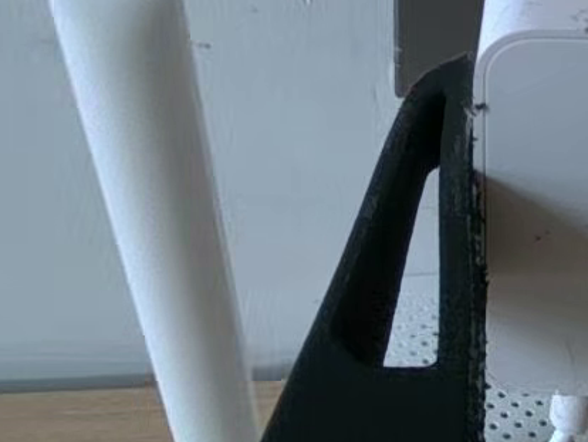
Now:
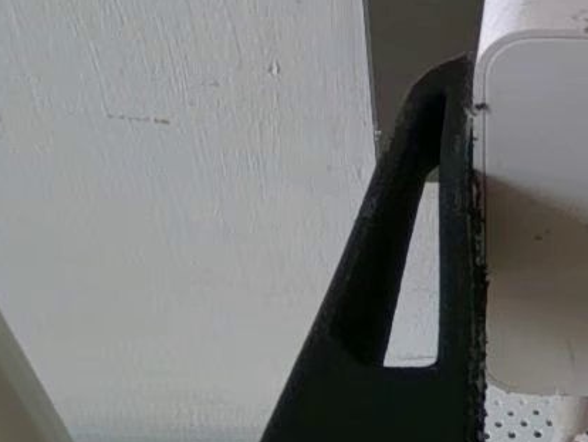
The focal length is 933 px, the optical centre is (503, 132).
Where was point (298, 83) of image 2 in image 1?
[328, 9]
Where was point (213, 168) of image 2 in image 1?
[247, 89]
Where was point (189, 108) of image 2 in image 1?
[231, 32]
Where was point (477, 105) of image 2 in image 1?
on the gripper
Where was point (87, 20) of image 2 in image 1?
out of view
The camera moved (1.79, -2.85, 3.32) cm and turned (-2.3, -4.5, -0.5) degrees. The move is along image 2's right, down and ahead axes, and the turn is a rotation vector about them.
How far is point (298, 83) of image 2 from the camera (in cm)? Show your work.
Same point in image 1: (328, 9)
Lens distortion: small
Without the rotation = (328, 9) rotated by (2.3, 4.5, 0.5) degrees = (403, -29)
Shift in y = -29 - 83 = -112 px
Pixels from centre = -29 - 132 = -161 px
Depth = (focal length * move down - pixels from centre * move ahead) / shift = (933 * (-2.85) - (-161) * 3.32) / (-112) = (-2659.05 - (-534.52)) / (-112) = -2124.53 / (-112) = 19.0 cm
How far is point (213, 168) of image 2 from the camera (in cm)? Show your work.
Same point in image 1: (247, 89)
Lens distortion: small
Without the rotation = (247, 89) rotated by (2.3, 4.5, 0.5) degrees = (324, 51)
Shift in y = 51 - 168 = -117 px
Pixels from centre = 51 - 132 = -81 px
Depth = (focal length * move down - pixels from centre * move ahead) / shift = (933 * (-2.85) - (-81) * 3.32) / (-117) = (-2659.05 - (-268.92)) / (-117) = -2390.13 / (-117) = 20.4 cm
